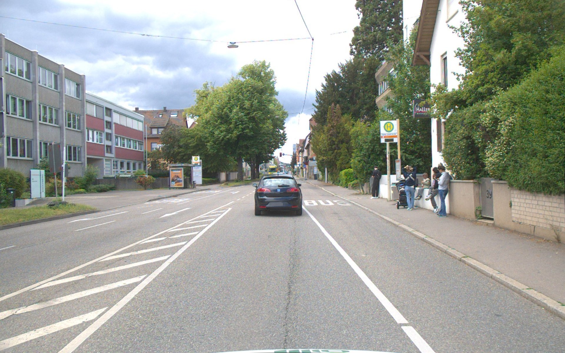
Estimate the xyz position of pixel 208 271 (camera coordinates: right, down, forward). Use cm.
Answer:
(-115, 136, 691)

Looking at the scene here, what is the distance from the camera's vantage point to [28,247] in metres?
10.3

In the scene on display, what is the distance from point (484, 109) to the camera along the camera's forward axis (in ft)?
37.4

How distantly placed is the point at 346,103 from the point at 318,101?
3.18 meters

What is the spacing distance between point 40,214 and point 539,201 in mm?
17518

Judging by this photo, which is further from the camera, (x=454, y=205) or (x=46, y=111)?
(x=46, y=111)

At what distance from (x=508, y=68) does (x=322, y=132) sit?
36.5 metres

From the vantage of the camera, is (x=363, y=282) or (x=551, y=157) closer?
(x=363, y=282)

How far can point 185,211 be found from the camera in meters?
18.9

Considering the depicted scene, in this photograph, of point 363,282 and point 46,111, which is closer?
point 363,282

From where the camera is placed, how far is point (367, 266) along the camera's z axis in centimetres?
732

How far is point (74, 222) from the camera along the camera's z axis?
642 inches

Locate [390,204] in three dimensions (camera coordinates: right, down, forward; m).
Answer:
(4.24, 1.22, 19.56)

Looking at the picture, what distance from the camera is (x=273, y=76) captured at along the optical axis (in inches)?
2853

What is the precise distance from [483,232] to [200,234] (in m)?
6.33

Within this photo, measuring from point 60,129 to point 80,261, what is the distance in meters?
43.1

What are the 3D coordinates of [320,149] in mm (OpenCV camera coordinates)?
(3431, -2331, 48307)

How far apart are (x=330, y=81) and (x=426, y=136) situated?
25.5 m

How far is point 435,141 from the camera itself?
25.9 meters

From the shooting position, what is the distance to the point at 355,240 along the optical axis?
10.1 meters

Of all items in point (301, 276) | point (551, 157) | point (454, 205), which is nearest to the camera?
point (301, 276)

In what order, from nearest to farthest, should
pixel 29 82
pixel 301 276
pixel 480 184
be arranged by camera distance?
pixel 301 276 → pixel 480 184 → pixel 29 82

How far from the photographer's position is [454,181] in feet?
47.6
